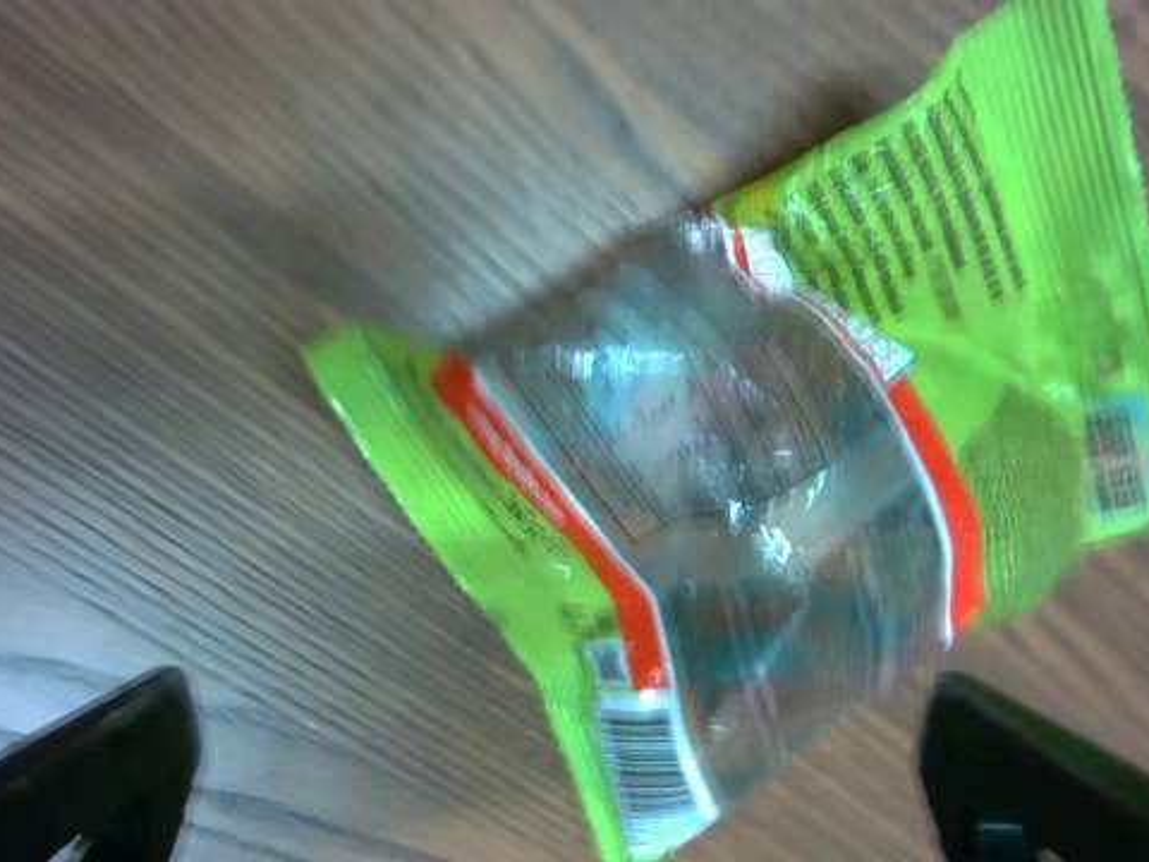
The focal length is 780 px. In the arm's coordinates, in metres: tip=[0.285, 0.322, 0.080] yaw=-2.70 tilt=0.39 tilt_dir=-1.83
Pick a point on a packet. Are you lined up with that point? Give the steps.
Packet: pixel (771, 463)
Going straight down, the gripper lands at: (464, 544)
Gap right in the image ≈ 0.062 m
Gap up in the image ≈ 0.018 m
Image right, in the arm's axes = (cos(yaw), sin(yaw)) = (cos(-2.70), sin(-2.70)) = (-0.904, -0.427)
Image up, in the arm's axes = (-sin(yaw), cos(yaw)) = (0.427, -0.904)
Move = gap right * image right + gap up * image up = 0.062 * (-0.904, -0.427) + 0.018 * (0.427, -0.904) = (-0.048, -0.043) m
New position = tip + move = (0.285, 0.322) + (-0.048, -0.043) = (0.237, 0.279) m
Length of the move = sqrt((-0.048)^2 + (-0.043)^2) = 0.064 m
Lined up (within 0.02 m)? 0.064 >= 0.02, so no
